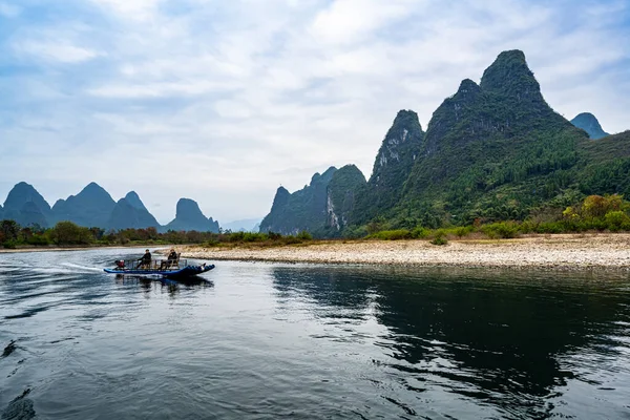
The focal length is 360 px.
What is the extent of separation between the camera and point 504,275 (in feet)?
93.8

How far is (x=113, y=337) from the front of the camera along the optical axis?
14.0 meters

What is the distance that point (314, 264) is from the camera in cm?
4319

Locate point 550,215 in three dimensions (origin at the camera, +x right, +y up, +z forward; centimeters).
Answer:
(4298, -105, 6619)

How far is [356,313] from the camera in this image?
17.8 meters

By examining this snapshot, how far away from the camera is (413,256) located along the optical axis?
41.9m

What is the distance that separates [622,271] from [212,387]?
1286 inches

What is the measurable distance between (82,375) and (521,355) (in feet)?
42.4

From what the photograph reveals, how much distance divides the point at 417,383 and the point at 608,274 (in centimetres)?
2617

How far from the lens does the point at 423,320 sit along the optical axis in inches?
625

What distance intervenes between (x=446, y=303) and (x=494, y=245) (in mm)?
28048

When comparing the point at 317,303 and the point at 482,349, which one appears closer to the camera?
the point at 482,349

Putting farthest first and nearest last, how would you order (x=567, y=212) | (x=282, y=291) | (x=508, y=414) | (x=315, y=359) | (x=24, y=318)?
(x=567, y=212), (x=282, y=291), (x=24, y=318), (x=315, y=359), (x=508, y=414)

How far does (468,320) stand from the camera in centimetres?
1554

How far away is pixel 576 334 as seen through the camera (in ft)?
43.3

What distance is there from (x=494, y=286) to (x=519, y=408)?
1767 cm

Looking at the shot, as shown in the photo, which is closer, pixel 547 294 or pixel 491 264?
pixel 547 294

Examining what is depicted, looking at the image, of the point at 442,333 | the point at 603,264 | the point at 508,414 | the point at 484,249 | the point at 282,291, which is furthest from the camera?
the point at 484,249

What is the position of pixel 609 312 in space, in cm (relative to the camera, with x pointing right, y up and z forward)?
(1327, -461, 1636)

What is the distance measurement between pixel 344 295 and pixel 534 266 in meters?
20.6

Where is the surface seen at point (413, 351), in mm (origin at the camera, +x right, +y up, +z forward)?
(3244, -4666, 11992)

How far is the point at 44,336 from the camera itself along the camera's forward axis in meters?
14.3

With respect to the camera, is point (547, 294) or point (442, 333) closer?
point (442, 333)
